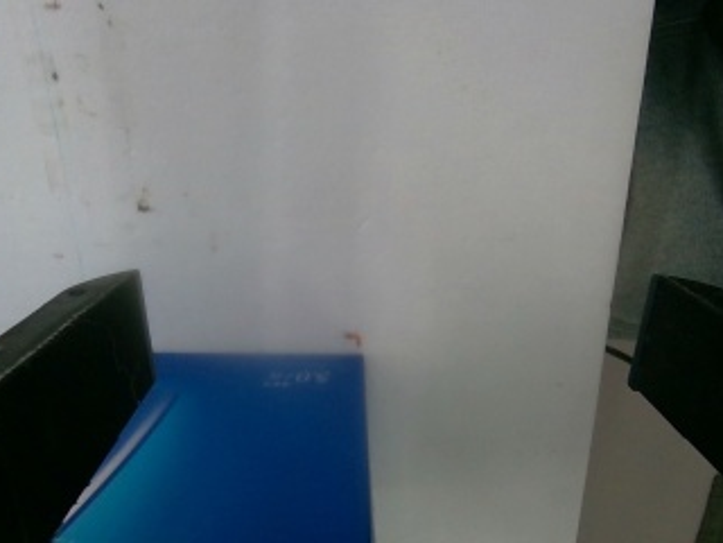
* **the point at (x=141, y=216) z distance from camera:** 259 millimeters
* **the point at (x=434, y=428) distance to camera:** 300 millimeters
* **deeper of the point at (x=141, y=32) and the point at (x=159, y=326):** the point at (x=159, y=326)
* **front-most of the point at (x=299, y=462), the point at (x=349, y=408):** the point at (x=299, y=462)
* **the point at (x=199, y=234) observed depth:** 263 millimeters
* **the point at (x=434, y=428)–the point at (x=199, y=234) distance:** 180 millimeters
